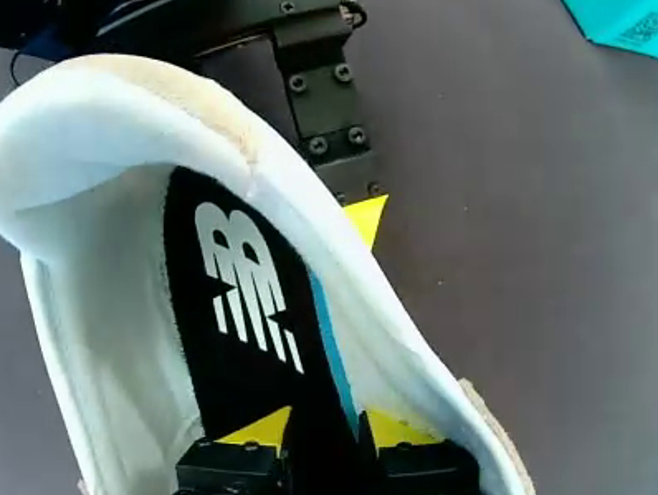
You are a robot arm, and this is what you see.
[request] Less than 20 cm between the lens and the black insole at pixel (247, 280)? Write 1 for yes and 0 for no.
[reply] 1
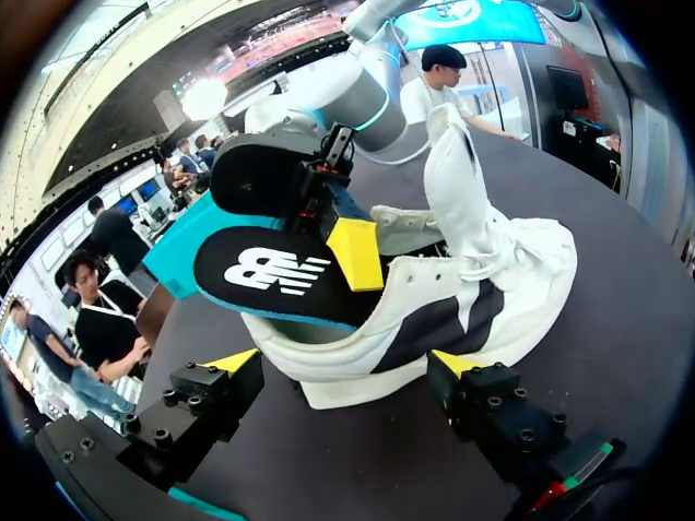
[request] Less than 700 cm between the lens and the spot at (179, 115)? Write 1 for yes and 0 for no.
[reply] 1
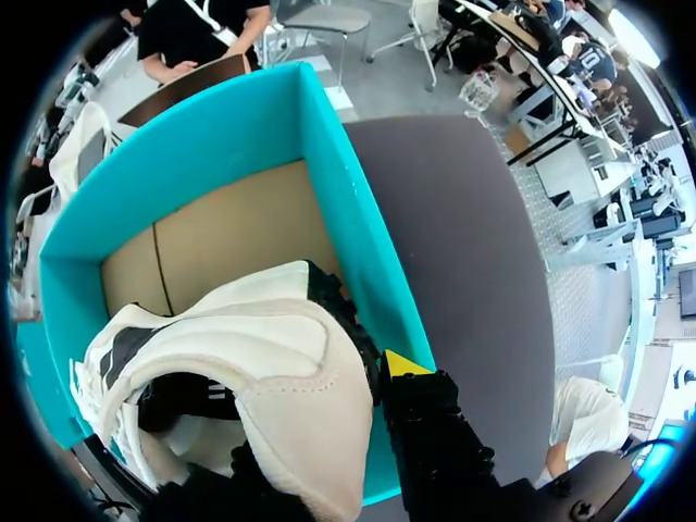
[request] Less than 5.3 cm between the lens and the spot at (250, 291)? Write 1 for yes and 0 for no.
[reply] 0
